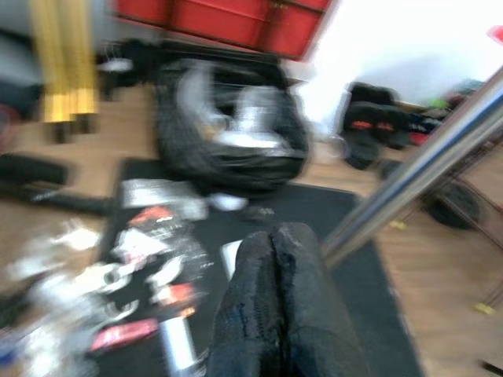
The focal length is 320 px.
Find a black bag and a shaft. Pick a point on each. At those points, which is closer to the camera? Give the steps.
Black bag: pixel (235, 126), depth: about 100.5 cm
Shaft: pixel (416, 166), depth: about 17.0 cm
Comparison: 17.0 < 100.5
Closer: shaft
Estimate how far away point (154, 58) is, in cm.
94.5
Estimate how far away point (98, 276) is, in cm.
71.6
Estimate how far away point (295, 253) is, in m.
0.08
